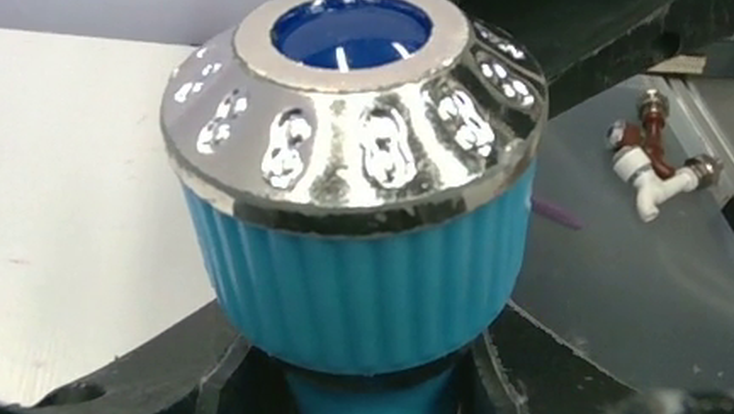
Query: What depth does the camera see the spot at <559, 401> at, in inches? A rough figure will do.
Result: Somewhere near 3 inches.
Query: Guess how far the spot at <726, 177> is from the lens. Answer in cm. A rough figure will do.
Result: Roughly 85 centimetres from the viewpoint.
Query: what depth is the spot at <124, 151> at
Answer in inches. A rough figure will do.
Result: Looks like 27 inches.
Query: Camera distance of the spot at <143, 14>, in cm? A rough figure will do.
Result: It's roughly 83 centimetres from the lens.
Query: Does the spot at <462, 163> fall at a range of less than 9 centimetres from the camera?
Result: Yes.
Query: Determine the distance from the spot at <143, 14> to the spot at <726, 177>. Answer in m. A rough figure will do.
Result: Straight line: 0.70 metres.
